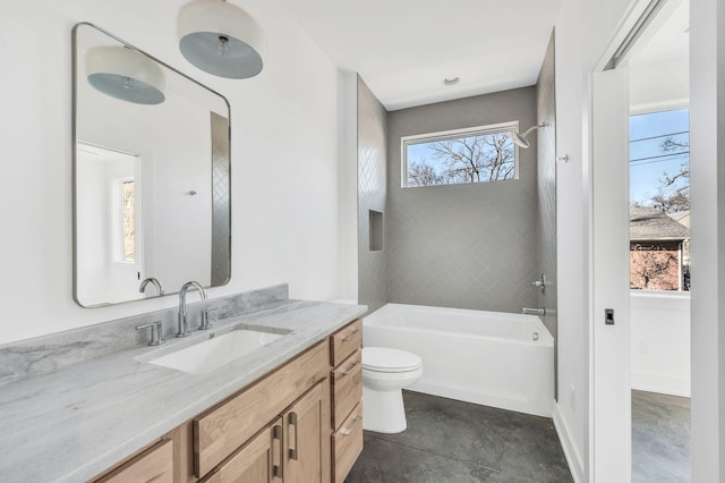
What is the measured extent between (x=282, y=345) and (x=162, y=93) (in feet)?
3.82

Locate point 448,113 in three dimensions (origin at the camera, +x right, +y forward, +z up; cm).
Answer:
(94, 340, 140)

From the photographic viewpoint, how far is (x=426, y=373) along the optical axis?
2.62 metres

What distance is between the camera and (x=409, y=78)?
9.58 ft

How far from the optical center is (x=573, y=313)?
1771 mm

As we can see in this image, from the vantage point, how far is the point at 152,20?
1.25m

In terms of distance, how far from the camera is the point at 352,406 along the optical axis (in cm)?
161

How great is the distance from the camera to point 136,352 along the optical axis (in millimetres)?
1072

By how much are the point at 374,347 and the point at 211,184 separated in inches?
70.8

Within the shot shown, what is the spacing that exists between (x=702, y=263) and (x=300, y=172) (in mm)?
2033

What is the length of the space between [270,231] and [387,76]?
1930 mm

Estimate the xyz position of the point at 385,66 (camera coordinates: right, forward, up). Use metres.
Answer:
(0.20, 2.69, 1.52)

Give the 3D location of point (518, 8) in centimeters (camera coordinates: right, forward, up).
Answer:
(102, 202, 152)

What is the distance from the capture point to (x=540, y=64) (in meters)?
2.69

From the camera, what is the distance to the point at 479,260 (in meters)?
3.26

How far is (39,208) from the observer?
93 cm

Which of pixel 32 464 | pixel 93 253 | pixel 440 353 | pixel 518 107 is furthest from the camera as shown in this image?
pixel 518 107

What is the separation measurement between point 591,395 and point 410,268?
2221 mm

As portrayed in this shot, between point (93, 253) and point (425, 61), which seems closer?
point (93, 253)

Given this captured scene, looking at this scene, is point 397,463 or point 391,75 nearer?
point 397,463

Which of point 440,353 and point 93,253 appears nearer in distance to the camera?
point 93,253

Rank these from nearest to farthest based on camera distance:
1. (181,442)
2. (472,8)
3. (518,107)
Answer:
1. (181,442)
2. (472,8)
3. (518,107)

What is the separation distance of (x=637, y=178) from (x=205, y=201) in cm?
334
